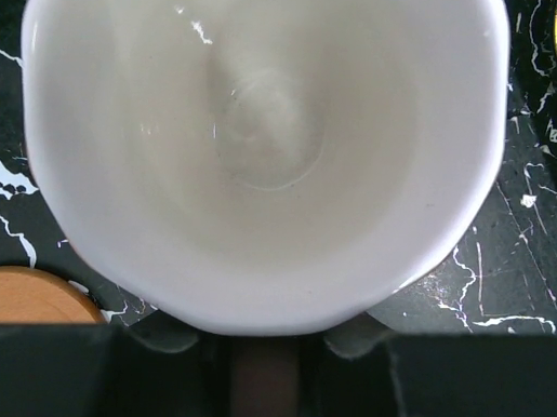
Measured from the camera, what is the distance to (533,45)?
0.576 feet

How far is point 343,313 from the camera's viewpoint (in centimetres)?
7.3

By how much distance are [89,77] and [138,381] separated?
56 mm

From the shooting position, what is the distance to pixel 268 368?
8.2cm

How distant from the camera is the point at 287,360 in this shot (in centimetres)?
8.2

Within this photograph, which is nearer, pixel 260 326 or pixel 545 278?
pixel 260 326

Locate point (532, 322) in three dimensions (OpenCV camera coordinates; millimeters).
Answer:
(120, 54, 200)

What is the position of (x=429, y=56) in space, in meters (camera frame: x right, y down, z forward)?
(0.029, -0.029, 0.080)

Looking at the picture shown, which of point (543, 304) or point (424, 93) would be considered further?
point (543, 304)

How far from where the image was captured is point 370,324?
0.08 m

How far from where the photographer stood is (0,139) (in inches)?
7.20

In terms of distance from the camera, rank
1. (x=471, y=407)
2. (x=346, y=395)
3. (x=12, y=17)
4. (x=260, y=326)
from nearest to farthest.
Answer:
(x=471, y=407) → (x=346, y=395) → (x=260, y=326) → (x=12, y=17)

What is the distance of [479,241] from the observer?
0.19 metres

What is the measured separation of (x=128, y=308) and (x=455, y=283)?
6.06 inches

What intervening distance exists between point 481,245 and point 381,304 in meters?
0.05

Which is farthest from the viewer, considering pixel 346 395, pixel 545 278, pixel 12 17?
pixel 545 278

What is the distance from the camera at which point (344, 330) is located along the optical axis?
0.252ft

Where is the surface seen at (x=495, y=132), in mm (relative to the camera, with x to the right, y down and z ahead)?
(36, -13, 70)

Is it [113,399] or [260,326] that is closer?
[113,399]

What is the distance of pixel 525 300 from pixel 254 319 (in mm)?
175

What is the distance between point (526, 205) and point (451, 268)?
4.3cm

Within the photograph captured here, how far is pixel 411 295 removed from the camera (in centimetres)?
19.8

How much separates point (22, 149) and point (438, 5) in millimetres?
180
